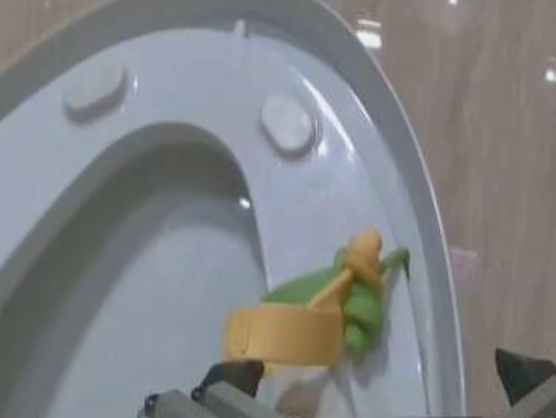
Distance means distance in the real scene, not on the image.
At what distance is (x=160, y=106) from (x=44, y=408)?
0.16 m

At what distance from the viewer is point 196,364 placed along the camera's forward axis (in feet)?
1.03

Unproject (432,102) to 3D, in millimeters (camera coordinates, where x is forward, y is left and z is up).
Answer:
(563, -186, 96)

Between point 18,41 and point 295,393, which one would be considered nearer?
point 295,393

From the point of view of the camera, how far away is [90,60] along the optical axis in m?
0.35

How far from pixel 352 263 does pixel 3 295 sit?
212mm

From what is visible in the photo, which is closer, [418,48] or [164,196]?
[164,196]

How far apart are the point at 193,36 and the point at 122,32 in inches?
2.45

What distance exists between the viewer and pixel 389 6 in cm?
58.4

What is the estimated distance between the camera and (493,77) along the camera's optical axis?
21.41 inches

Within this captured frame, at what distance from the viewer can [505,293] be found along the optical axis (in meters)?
0.53

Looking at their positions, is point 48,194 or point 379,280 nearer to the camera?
point 379,280

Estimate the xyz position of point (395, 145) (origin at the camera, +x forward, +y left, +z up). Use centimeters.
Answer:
(28.1, -7.1, 2.9)

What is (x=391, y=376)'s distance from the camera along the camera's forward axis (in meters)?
0.23

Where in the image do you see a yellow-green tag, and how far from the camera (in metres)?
[326,299], 0.228 metres

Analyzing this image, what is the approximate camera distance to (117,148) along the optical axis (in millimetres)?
326

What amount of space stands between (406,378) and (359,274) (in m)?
0.05

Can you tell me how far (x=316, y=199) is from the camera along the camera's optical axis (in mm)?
274
